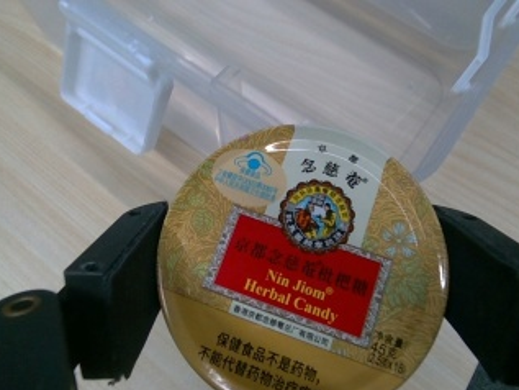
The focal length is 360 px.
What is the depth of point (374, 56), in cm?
29.7
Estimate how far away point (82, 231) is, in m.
0.235
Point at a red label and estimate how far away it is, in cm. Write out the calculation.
Position in the image: (320, 285)
Endpoints: (226, 248), (372, 301)
Apparent span = √((372 − 226)² + (301 − 248)²) = 155 px
True span ≈ 3.1 cm
Distance from the camera = focal length × true span ÷ apparent span = 360 × 3.1 ÷ 155 = 7.2 cm
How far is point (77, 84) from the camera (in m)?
0.207
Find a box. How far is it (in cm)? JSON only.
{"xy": [379, 69], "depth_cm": 29.2}
